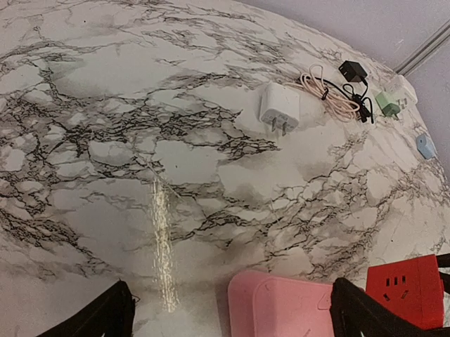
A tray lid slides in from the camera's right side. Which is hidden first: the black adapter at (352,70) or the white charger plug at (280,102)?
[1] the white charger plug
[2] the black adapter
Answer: 2
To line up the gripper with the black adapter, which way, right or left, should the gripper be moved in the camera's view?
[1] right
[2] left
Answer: 1
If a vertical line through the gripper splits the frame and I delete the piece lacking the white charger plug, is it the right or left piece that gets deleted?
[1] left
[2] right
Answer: 1
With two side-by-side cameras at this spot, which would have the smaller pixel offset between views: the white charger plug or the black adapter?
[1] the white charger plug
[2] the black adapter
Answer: 2
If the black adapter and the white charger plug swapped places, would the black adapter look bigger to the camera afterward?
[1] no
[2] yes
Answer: 2
